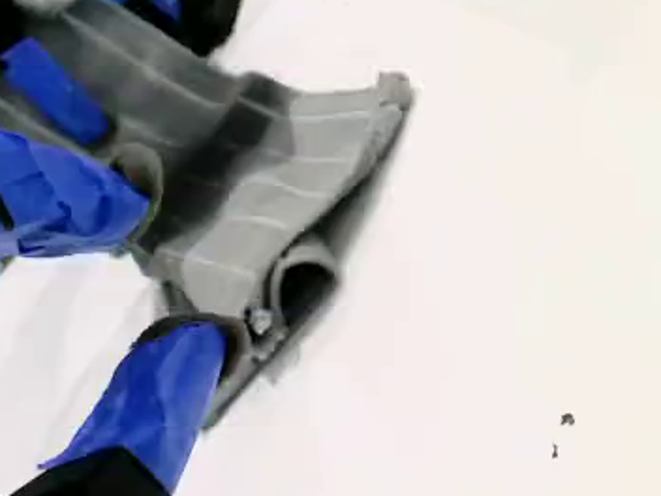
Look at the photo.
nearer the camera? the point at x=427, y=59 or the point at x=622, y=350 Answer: point at x=622, y=350
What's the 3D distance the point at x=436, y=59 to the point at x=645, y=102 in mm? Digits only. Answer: 129
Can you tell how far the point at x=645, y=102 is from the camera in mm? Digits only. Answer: 272
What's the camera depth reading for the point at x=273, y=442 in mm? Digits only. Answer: 304
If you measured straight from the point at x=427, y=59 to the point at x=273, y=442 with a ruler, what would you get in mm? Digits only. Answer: 189
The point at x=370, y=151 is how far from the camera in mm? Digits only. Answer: 367
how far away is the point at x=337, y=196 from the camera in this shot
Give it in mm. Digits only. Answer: 360
